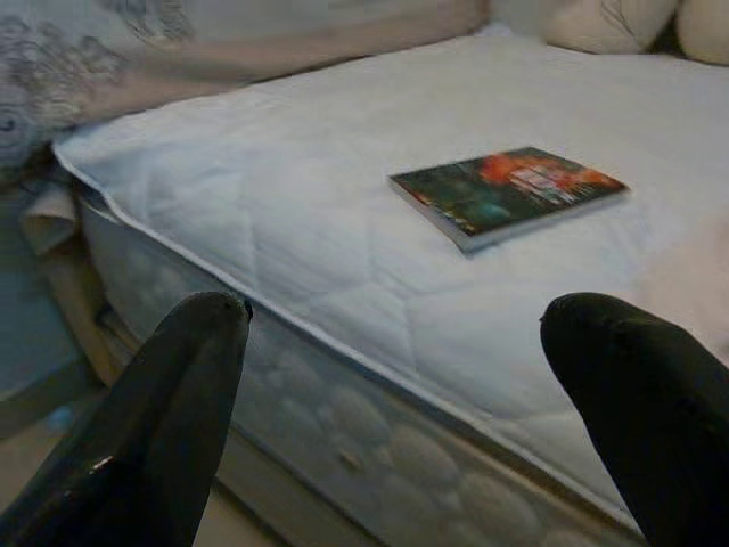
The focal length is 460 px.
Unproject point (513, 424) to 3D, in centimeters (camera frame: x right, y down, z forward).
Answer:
(10.0, 10.5, 31.7)

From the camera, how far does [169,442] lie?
0.062 meters

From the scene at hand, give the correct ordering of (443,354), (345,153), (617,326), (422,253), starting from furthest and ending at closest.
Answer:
(345,153) > (422,253) > (443,354) > (617,326)

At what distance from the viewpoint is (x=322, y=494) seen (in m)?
0.510

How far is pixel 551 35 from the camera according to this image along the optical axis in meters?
1.124

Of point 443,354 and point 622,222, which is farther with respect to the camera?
point 622,222

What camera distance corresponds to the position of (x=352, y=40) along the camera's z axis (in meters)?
0.927

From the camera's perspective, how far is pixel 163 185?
535 mm

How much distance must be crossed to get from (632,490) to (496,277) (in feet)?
0.987

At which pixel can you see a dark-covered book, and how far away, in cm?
[507,192], 44.7 cm

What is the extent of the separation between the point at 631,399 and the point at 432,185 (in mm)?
406

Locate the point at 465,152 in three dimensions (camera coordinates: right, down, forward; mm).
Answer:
(119, -145, 560)

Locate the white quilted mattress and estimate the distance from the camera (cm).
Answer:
(343,262), 41.0 cm

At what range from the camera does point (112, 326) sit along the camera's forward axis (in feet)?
2.570

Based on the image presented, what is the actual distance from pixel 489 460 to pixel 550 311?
27.0 centimetres

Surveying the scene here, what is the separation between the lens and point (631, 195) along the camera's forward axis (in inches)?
18.41

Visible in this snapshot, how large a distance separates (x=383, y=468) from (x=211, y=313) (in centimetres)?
37.2

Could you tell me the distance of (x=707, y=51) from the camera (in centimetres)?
95.1

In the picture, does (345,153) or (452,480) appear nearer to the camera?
(452,480)
